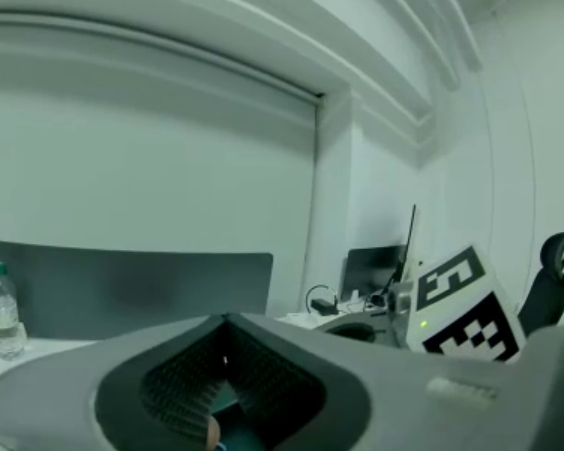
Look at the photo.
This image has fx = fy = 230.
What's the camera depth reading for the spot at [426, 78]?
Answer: 157.6 cm
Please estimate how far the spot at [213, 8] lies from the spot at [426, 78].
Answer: 182.1 cm
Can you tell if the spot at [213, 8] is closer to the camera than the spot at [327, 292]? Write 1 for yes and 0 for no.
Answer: 1
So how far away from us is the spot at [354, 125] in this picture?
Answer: 107.7 cm
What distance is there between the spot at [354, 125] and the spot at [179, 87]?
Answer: 84.0 cm
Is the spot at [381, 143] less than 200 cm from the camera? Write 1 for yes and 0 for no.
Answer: 1
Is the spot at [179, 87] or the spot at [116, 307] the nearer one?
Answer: the spot at [116, 307]
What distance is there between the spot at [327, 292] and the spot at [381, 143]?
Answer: 93.9 cm
